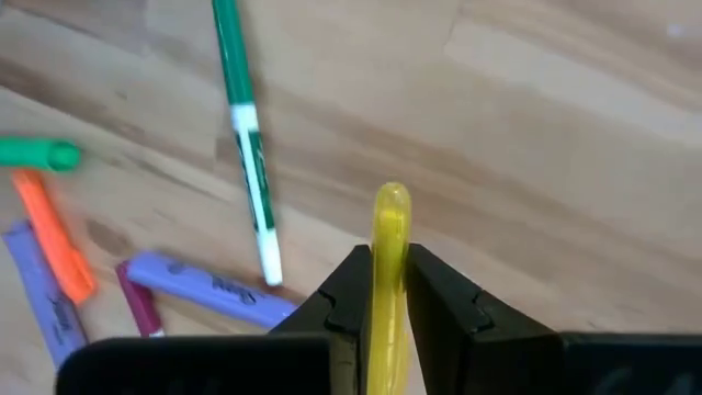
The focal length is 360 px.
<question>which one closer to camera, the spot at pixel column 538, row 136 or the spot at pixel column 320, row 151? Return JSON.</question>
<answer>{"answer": "spot at pixel column 538, row 136"}</answer>
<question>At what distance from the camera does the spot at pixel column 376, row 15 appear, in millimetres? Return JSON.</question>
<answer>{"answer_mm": 145}</answer>
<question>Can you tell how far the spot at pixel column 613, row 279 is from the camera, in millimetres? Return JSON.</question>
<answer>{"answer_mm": 153}</answer>
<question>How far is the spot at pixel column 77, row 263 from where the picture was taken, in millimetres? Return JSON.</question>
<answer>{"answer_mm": 216}</answer>
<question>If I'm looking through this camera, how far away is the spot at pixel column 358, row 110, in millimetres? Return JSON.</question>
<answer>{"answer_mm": 158}</answer>
